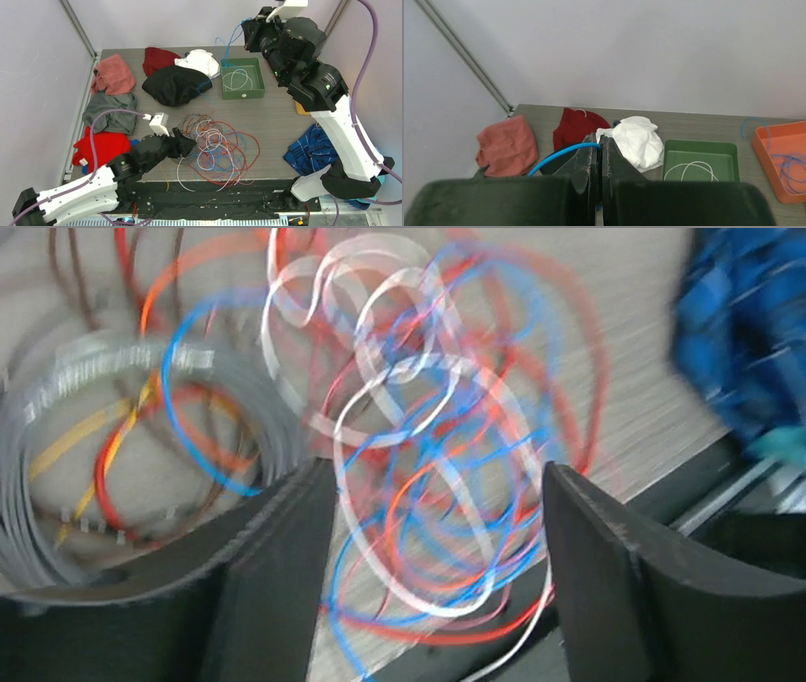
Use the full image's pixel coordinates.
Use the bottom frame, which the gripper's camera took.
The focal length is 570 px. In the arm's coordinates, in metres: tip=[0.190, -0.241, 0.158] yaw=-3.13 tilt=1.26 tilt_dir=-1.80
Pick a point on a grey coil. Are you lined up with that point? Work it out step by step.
Grey coil: at (45, 478)
Where the gripper would land if it went straight down: (257, 519)
Error right in the image ~ -0.082 m
Error up in the image ~ 0.010 m
Image right, in the arm's axes = (cos(yaw), sin(yaw)) = (cos(-3.13), sin(-3.13)) = (-1.000, -0.012)
Image up, in the arm's axes = (-sin(yaw), cos(yaw)) = (0.012, -1.000)
Move = error right * image right + error up * image up = -0.082 * (-1.000, -0.012) + 0.010 * (0.012, -1.000) = (0.082, -0.009) m
Target = tip + move = (0.190, -0.241) + (0.082, -0.009) = (0.272, -0.250) m
Distance to move = sqrt(0.082**2 + (-0.009)**2) = 0.082 m
Lined up (within 0.02 m)? 0.082 >= 0.02, so no
